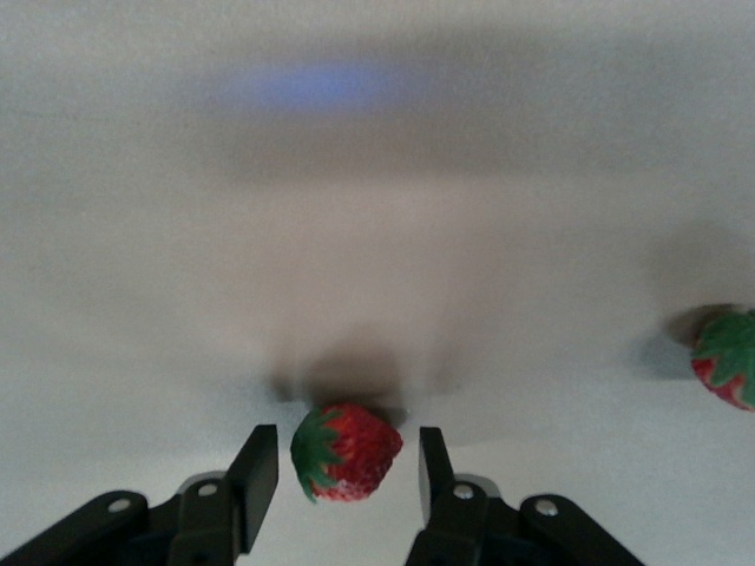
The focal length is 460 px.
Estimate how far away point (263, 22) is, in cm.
10.1
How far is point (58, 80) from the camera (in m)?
0.105
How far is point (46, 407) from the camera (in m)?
0.155
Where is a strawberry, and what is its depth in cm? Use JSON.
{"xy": [345, 448], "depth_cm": 13.5}
